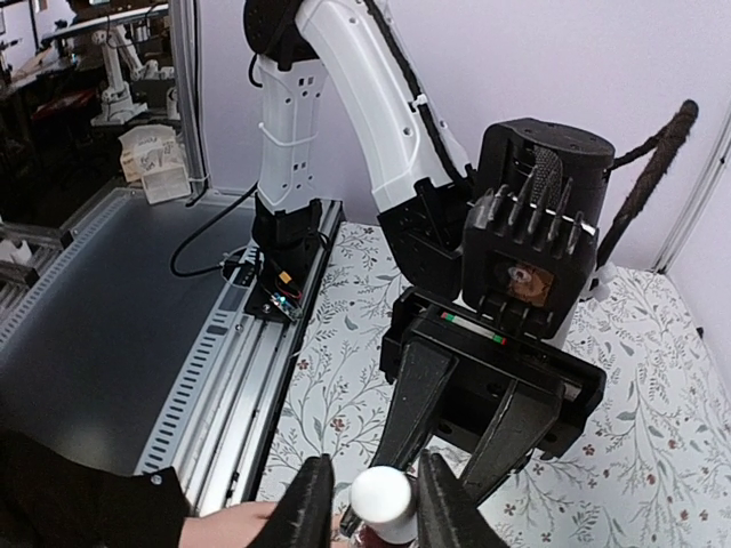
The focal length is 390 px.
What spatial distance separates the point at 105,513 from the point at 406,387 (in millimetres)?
328

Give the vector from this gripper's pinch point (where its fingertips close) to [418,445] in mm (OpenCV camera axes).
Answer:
(18, 11, 38)

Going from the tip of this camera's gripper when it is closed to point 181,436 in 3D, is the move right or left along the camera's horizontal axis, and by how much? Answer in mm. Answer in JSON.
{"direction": "left", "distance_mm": 211}

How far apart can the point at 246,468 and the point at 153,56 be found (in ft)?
3.749

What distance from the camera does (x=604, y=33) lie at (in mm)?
463

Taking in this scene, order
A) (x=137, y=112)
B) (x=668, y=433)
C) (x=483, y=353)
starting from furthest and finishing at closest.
1. (x=137, y=112)
2. (x=668, y=433)
3. (x=483, y=353)

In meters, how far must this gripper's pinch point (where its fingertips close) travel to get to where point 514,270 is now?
0.065

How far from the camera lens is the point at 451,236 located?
251 millimetres

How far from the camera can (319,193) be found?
0.760m

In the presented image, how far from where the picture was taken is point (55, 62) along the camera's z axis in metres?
2.111

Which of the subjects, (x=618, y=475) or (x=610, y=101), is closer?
(x=618, y=475)

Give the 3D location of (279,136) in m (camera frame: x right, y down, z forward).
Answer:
(-0.092, -0.141, 0.385)

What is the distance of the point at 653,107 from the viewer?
1.705 feet

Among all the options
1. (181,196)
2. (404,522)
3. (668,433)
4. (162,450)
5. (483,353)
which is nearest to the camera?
(404,522)

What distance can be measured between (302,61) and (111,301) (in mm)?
457

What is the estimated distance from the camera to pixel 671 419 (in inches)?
16.44

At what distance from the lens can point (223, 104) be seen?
25.24 inches

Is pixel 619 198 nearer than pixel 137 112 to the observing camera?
Yes

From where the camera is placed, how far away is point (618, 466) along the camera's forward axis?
0.373 m

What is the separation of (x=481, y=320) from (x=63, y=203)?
2835 millimetres

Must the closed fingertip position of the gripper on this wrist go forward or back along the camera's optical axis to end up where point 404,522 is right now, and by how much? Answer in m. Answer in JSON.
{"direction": "back", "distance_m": 0.030}

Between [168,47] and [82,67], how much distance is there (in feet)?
8.396

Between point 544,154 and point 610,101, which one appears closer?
point 544,154

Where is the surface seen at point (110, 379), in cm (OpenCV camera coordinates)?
(-33.3, 14.1, 41.7)

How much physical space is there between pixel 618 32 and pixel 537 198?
24.87 inches

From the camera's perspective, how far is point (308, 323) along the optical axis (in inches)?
20.60

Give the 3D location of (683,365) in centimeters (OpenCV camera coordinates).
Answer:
(53.3, 15.9, 49.0)
